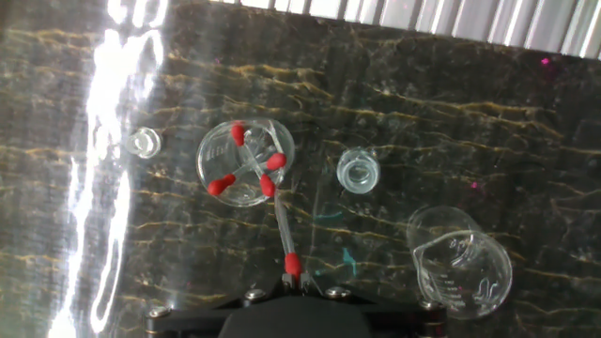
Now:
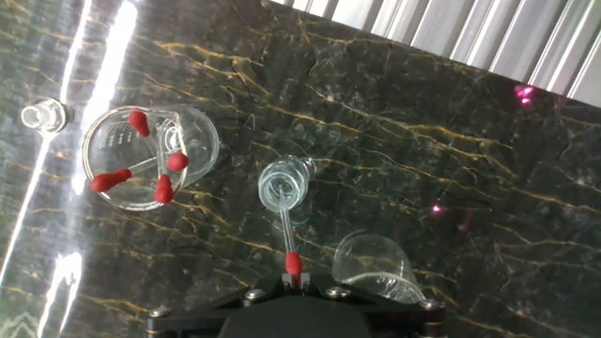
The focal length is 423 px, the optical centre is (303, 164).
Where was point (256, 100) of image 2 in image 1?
[321, 104]
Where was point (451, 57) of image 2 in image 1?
[490, 41]
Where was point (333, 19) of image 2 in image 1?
[382, 24]
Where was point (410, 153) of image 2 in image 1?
[465, 129]
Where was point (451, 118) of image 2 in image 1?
[497, 93]
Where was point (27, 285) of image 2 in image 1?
[140, 293]
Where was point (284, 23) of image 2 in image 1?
[338, 34]
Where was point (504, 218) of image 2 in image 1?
[557, 174]
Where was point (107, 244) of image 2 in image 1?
[207, 246]
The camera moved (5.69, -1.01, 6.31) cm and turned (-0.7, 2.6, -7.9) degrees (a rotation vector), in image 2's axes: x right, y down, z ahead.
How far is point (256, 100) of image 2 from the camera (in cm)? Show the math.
In image 1: (321, 104)
Lens distortion: small
Without the rotation = (321, 104) rotated by (0.7, -2.6, 7.9) degrees = (310, 101)
Disparity in x = 310 - 256 = 54 px
Pixels from centre = 310 - 303 = 7 px
Depth = (focal length * move right - pixels from centre * move ahead) / disparity = (423 * 5.69 - 7 * 6.31) / 54 = (2406.87 - 44.17) / 54 = 2362.7 / 54 = 43.8 cm
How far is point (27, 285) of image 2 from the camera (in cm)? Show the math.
In image 1: (140, 293)
Lens distortion: small
Without the rotation = (140, 293) rotated by (0.7, -2.6, 7.9) degrees = (102, 265)
Disparity in x = 102 - 27 = 75 px
Pixels from centre = 102 - 303 = -201 px
Depth = (focal length * move right - pixels from centre * move ahead) / disparity = (423 * 5.69 - (-201) * 6.31) / 75 = (2406.87 - (-1268.31)) / 75 = 3675.18 / 75 = 49.0 cm
